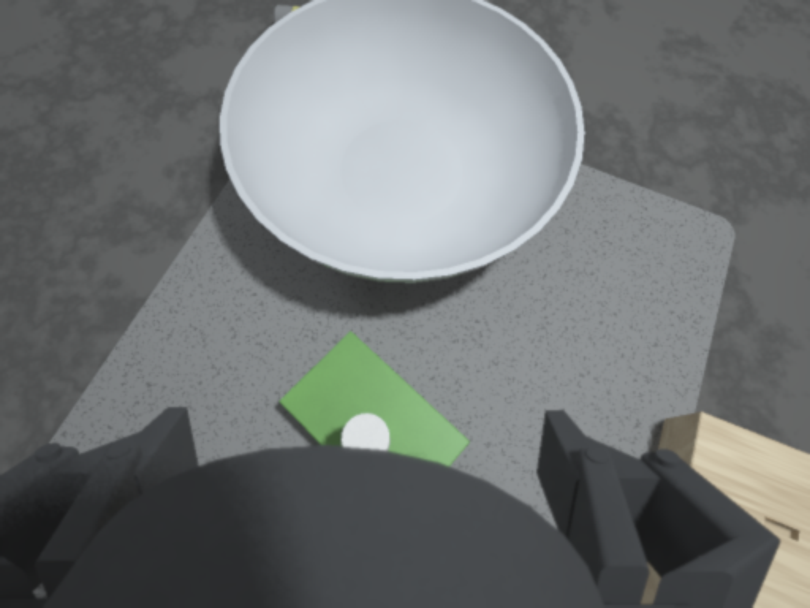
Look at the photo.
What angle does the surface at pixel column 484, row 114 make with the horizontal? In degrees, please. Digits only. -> 35
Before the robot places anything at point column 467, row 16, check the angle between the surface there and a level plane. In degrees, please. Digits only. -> 73
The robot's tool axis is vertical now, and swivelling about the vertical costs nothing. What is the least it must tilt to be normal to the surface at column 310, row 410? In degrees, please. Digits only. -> 0
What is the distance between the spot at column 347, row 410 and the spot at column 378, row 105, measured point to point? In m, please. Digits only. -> 0.18
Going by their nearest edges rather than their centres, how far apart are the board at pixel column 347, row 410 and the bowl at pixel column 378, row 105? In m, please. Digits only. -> 0.03
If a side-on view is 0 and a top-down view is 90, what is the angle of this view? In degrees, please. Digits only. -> 70
